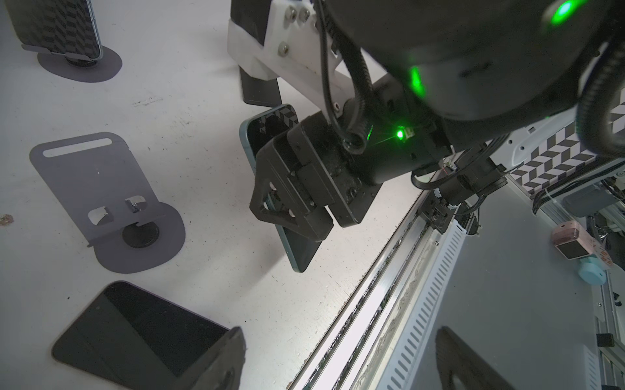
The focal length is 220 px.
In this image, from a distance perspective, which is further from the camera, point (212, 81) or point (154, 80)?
point (212, 81)

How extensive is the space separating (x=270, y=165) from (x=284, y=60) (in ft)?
0.20

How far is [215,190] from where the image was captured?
32.3cm

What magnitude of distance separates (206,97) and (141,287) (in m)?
0.30

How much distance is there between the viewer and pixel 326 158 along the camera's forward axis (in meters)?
0.13

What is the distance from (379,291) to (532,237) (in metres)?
0.53

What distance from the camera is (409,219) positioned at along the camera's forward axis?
45.0 cm

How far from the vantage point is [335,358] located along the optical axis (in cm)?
29.4

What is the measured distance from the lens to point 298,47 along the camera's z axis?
132 mm

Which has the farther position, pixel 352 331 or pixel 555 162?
pixel 555 162

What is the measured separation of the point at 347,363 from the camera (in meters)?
0.30

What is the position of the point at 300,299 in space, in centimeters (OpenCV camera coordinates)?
(-4.1, 12.1, 30.5)

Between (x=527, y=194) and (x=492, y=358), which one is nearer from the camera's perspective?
(x=492, y=358)

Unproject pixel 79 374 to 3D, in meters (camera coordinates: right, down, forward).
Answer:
(-0.235, 0.145, 0.203)

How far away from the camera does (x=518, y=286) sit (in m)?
0.49

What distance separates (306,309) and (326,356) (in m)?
0.06

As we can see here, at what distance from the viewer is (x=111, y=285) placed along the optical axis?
23.6cm

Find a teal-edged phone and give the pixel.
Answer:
[301, 246]
